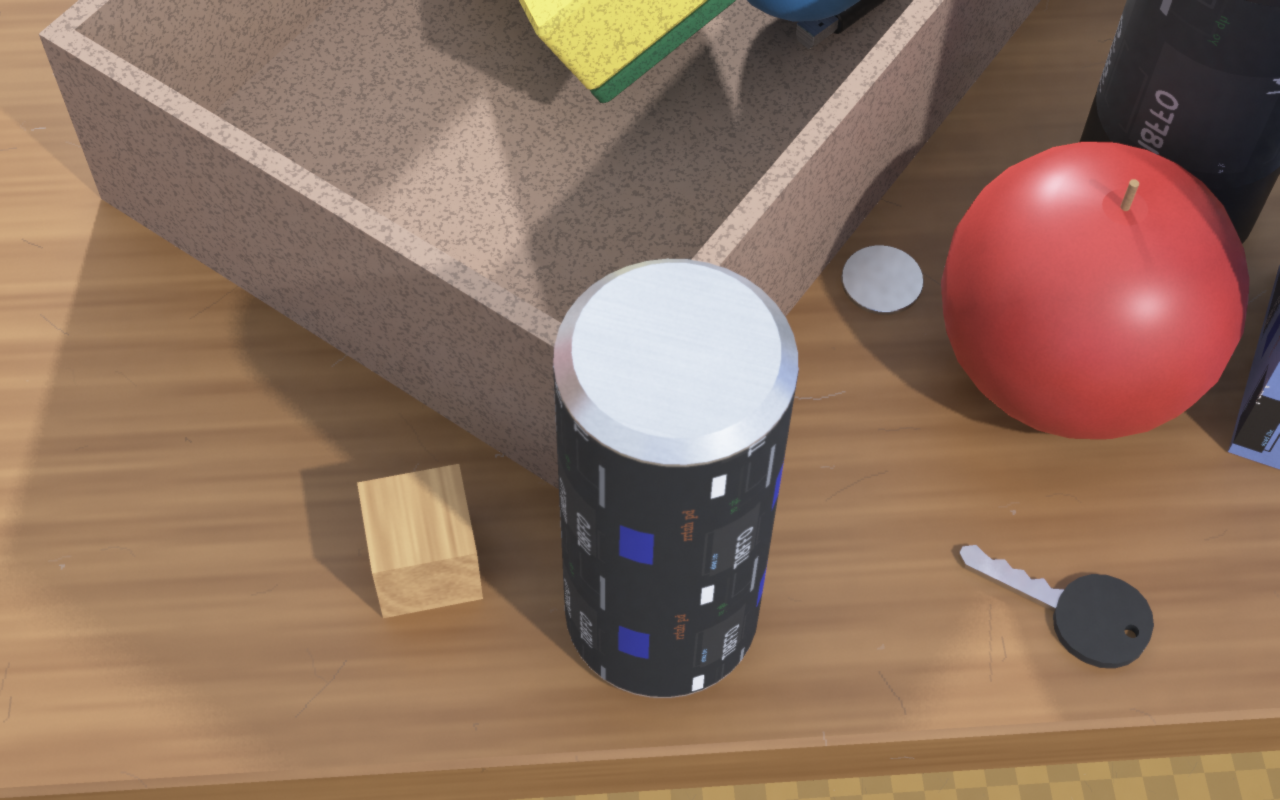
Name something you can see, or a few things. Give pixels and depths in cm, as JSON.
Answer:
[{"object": "coin", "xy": [882, 280], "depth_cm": 56.7}, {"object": "cube", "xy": [420, 540], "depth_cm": 48.9}]

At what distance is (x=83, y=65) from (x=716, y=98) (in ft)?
0.659

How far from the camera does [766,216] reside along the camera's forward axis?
49.2 cm

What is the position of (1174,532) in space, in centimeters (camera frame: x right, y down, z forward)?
(15.2, 3.8, 52.5)

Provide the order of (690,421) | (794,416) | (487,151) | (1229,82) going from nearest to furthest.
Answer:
1. (690,421)
2. (1229,82)
3. (794,416)
4. (487,151)

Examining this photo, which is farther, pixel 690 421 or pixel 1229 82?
pixel 1229 82

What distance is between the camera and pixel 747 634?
48.6 centimetres

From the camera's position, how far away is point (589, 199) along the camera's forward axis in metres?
0.581

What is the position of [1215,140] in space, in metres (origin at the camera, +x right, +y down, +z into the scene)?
(0.163, -0.073, 0.521)

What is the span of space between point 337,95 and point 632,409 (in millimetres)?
257

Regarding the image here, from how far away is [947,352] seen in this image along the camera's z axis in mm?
556

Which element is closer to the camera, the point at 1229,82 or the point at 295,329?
the point at 1229,82

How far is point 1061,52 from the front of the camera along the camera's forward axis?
2.035ft

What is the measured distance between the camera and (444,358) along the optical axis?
1.678 ft

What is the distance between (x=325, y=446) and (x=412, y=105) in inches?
5.04

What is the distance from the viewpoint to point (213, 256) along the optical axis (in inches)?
22.05

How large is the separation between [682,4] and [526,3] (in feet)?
0.154

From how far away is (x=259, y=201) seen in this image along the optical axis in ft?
1.673
